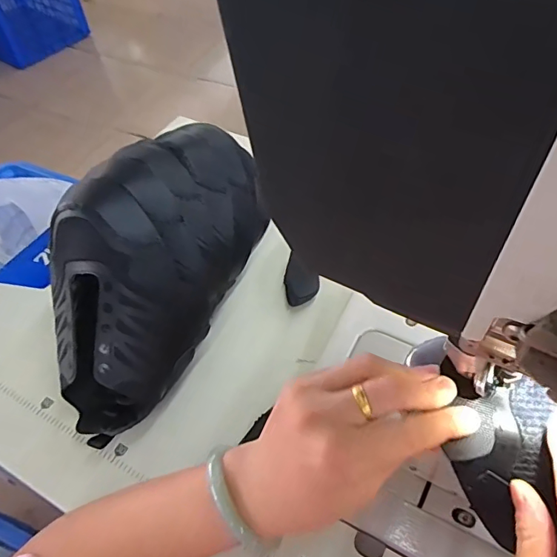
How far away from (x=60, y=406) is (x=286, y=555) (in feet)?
0.875

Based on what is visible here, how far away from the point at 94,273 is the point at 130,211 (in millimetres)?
61

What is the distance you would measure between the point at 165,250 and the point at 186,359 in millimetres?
106

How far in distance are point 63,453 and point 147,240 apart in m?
0.229

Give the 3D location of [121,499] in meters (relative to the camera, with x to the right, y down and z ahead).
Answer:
(-0.104, 0.146, 0.311)

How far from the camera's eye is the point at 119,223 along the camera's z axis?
15.79 inches

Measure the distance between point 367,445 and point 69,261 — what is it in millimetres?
325

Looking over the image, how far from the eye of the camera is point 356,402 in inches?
9.19

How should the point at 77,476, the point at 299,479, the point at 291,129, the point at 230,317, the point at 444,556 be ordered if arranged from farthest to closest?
the point at 230,317, the point at 77,476, the point at 444,556, the point at 299,479, the point at 291,129

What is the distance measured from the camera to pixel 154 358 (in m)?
0.437

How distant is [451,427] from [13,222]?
3.239 ft

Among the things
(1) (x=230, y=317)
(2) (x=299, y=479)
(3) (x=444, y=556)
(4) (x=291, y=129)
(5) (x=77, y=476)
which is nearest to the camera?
(4) (x=291, y=129)

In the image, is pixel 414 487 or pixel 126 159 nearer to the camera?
pixel 414 487

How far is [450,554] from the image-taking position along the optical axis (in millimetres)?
371

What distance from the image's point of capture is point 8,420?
48.0cm

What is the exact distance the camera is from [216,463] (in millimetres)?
279

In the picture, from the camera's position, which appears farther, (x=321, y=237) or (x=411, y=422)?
(x=411, y=422)

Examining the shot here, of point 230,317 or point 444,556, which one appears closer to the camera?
point 444,556

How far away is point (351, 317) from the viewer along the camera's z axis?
0.495 meters

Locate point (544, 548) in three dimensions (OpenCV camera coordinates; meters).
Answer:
(0.132, 0.133, 0.227)

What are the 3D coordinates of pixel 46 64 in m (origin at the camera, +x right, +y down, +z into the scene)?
(-1.169, -1.080, 2.493)

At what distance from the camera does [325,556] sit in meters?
0.384

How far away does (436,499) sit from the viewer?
39.2 centimetres
